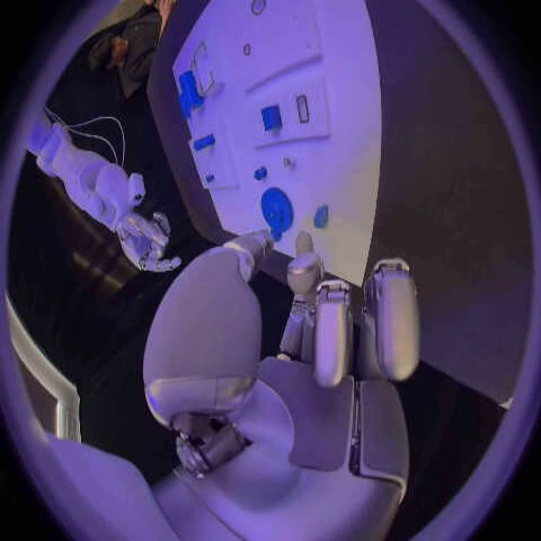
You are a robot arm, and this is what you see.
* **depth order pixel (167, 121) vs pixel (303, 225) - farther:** pixel (167, 121)
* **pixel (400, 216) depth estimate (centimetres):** 12.7
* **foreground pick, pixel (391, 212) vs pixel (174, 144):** pixel (391, 212)
